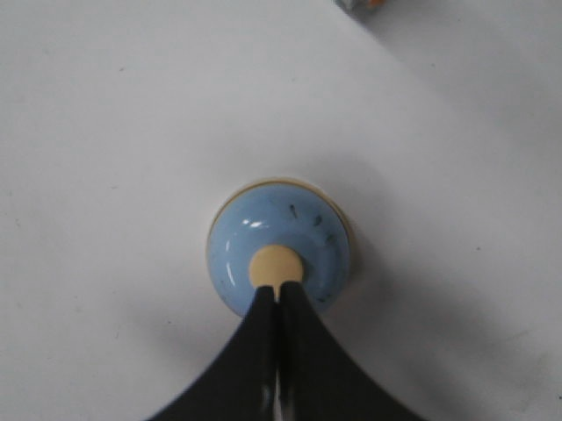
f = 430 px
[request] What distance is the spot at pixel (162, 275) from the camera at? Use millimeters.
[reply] 197
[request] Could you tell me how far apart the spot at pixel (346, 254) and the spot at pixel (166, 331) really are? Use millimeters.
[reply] 91
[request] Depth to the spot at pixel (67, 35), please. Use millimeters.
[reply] 190
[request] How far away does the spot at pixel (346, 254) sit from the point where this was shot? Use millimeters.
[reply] 172
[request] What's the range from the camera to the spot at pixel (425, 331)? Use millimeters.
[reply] 200
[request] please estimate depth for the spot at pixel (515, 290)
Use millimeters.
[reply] 199
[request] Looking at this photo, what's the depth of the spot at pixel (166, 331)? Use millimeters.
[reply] 198
